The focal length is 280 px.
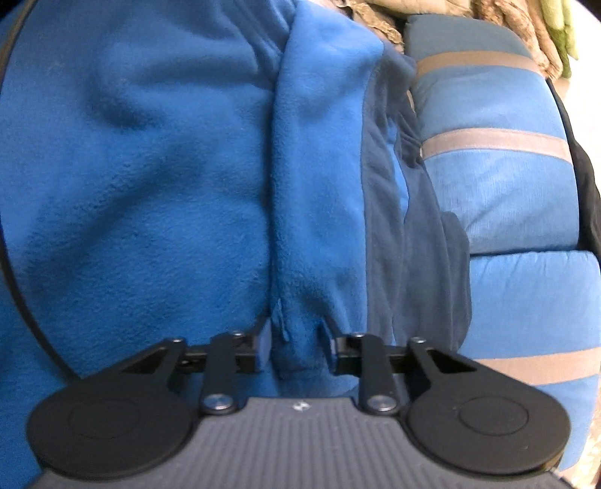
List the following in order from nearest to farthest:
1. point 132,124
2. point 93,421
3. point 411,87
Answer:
point 93,421 < point 132,124 < point 411,87

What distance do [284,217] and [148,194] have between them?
0.073m

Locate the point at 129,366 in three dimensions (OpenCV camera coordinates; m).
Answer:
(-0.051, 0.034, 0.069)

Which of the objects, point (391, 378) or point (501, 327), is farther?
point (501, 327)

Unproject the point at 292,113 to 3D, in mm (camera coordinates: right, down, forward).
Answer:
(-3, -87, 157)

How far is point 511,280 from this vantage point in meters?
0.350

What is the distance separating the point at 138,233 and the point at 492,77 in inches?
25.31

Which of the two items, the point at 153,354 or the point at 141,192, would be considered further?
the point at 141,192

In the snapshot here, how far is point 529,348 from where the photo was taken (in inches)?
11.66

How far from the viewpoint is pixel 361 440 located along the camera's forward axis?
0.045m

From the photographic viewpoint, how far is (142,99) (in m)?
0.107

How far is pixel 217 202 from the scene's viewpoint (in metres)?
0.143

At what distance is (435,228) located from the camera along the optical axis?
333 millimetres

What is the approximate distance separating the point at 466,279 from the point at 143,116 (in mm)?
427

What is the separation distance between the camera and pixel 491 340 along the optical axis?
1.098ft

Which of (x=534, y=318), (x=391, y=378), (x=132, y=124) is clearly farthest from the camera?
(x=534, y=318)

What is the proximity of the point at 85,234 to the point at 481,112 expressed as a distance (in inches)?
22.99

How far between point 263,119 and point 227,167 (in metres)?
0.047

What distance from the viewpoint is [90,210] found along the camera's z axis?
0.095 meters

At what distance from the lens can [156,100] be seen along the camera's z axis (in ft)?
0.369

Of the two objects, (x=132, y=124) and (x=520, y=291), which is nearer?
(x=132, y=124)

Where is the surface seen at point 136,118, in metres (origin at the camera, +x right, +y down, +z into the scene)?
(-0.077, -0.066, 0.107)

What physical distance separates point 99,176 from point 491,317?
0.477m
